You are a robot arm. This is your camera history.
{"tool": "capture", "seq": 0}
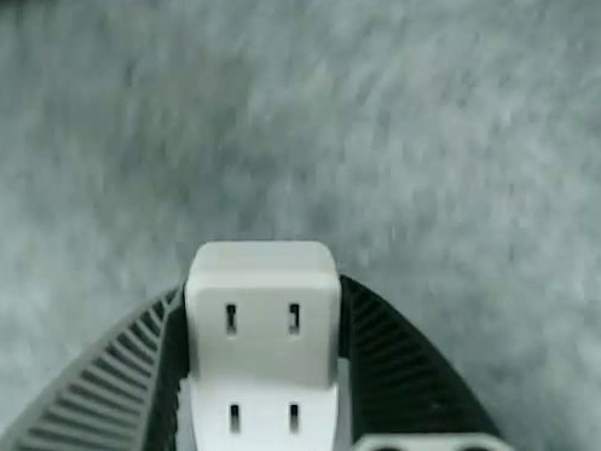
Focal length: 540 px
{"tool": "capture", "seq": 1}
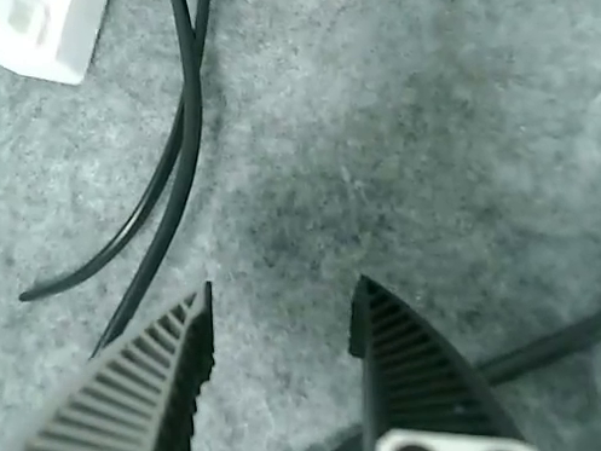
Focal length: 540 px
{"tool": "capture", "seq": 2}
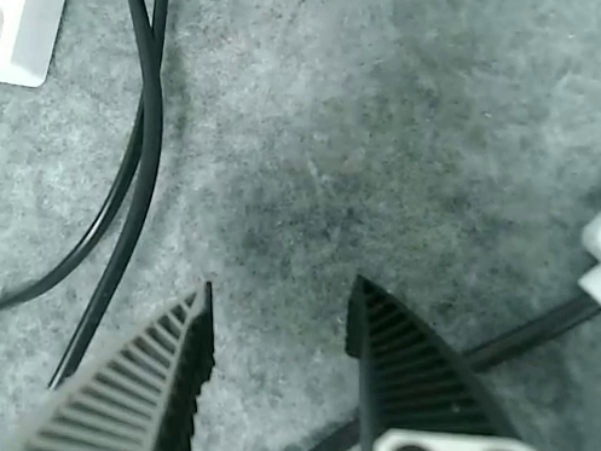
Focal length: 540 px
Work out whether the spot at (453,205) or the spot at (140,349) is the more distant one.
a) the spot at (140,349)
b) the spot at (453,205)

b)

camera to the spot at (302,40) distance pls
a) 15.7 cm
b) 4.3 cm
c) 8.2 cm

a)

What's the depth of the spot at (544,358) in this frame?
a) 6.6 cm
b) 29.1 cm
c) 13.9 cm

c)

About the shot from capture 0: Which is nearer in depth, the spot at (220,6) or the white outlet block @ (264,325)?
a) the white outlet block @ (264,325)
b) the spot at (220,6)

a)

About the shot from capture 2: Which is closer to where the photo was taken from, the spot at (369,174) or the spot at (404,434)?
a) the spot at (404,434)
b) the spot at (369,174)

a)

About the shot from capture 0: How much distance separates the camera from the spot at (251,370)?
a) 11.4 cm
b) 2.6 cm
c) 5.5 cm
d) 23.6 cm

a)

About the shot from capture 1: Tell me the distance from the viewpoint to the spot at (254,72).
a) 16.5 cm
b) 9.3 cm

a)

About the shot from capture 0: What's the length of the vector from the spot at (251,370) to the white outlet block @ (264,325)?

1.1 cm

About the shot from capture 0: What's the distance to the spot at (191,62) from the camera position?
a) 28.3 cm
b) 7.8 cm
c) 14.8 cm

c)

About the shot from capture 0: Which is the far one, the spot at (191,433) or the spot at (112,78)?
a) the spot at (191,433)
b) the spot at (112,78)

a)

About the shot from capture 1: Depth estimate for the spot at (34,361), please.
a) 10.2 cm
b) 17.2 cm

b)

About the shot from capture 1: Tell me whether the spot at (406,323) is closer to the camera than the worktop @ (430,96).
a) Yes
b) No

a)

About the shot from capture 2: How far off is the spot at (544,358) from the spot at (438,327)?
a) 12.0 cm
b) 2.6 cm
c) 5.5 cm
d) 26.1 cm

b)

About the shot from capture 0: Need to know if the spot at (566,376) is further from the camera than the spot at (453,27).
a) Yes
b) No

a)

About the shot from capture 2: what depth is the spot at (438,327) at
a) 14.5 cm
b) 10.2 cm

a)

